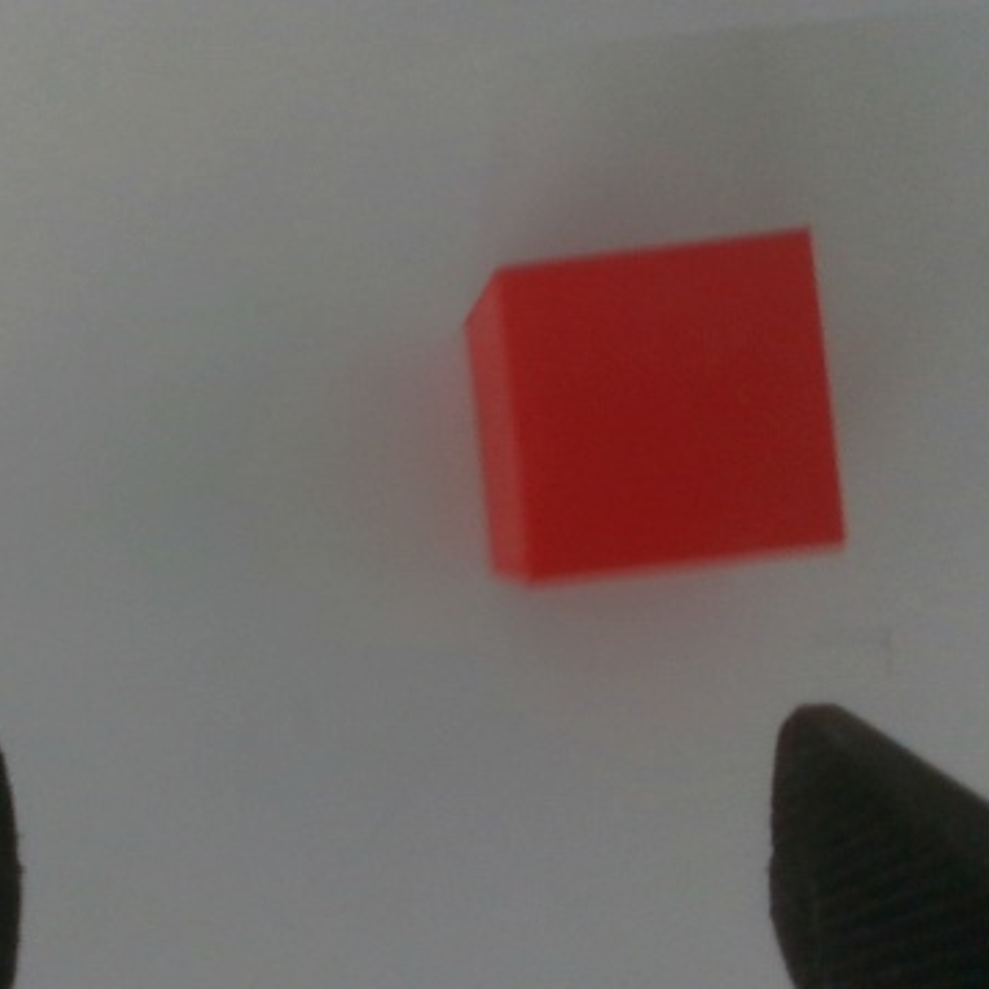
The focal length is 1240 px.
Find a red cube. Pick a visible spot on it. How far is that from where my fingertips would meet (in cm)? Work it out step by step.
Where the fingertips would meet: pixel (420, 799), depth ≈ 11.9 cm
Red cube: pixel (660, 407), depth ≈ 20.1 cm
Ahead = object depth - fingertip depth = 20.1 - 11.9 = 8.2 cm
Right of the fingertips ≈ 4.1 cm
Down from the fingertips ≈ -4.4 cm
Straight-line distance = sqrt(ahead^2 + right^2 + down^2) = sqrt(8.2^2 + 4.1^2 + (-4.4)^2) = 10.2 cm
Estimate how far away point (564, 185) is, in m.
0.25
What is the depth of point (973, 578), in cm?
25.0
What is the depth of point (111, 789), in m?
0.25
